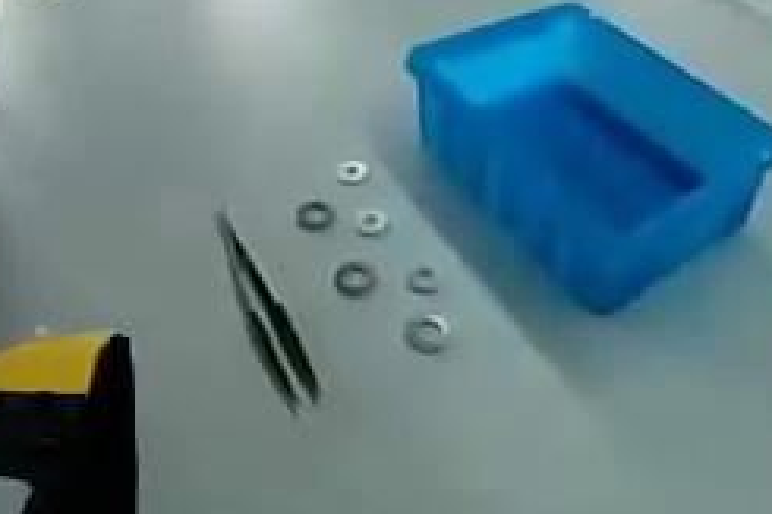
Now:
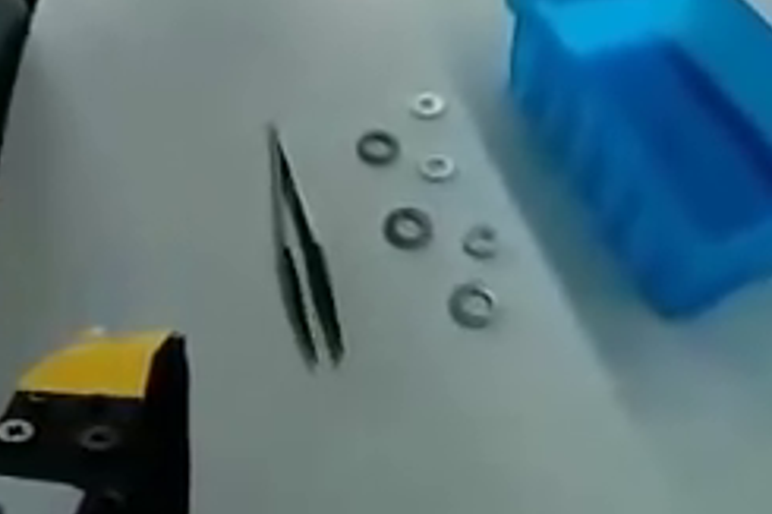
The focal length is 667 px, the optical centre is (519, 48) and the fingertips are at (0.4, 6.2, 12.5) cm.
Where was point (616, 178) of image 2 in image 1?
[533, 205]
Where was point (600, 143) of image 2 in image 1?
[513, 178]
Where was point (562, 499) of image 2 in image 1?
[535, 486]
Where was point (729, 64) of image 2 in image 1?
[620, 91]
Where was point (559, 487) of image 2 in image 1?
[530, 476]
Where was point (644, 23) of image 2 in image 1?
[536, 68]
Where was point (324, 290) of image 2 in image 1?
[293, 344]
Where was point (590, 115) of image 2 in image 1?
[500, 155]
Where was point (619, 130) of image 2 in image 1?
[529, 164]
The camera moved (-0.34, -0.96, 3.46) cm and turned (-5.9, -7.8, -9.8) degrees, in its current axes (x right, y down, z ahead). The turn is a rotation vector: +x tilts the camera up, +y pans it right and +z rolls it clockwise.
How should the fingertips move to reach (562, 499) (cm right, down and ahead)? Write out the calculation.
Match in image 1: (535, 486)
Lens distortion: noticeable, but triangulation still works here
With the camera's turn undone = (535, 486) rotated by (5.9, 7.8, 9.8) degrees = (557, 400)
Parallax in y = 400 - 499 = -99 px
Pixels from centre = 400 - 48 = 352 px
Depth = (focal length · move down - pixels from centre · move ahead) / parallax = (667 · (-0.96) - 352 · 3.46) / (-99) = (-640.32 - 1217.92) / (-99) = -1858.24 / (-99) = 18.8 cm
Right of the camera ≈ 1.5 cm
Down from the camera ≈ 15.3 cm
From the fingertips = (right, down, depth) - fingertips = (1.5, 15.3, 18.8) - (0.4, 6.2, 12.5) = (1.1, 9.1, 6.3) cm
Between the fingers? no
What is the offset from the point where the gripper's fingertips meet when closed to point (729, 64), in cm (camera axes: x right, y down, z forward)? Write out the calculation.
Match in image 1: (620, 91)
Lens distortion: too large to triangulate
Depth ≈ 34.1 cm
Right of the camera ≈ 11.2 cm
Down from the camera ≈ 0.9 cm
From the fingertips = (right, down, depth) - fingertips = (11.2, 0.9, 34.1) - (0.4, 6.2, 12.5) = (10.8, -5.3, 21.6) cm
Between the fingers? no
